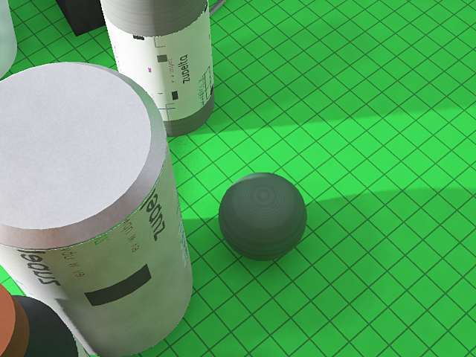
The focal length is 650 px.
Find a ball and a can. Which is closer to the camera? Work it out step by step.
Ball: pixel (262, 216), depth: about 27.1 cm
Can: pixel (92, 205), depth: about 17.9 cm
Comparison: 17.9 < 27.1
Closer: can
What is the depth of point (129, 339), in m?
0.258
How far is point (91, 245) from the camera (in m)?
0.182
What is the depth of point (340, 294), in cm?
29.3
